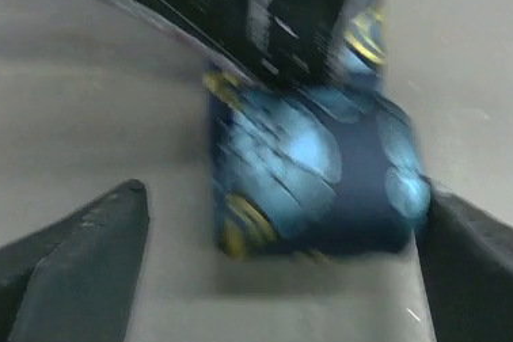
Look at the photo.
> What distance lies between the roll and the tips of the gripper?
2.2 centimetres.
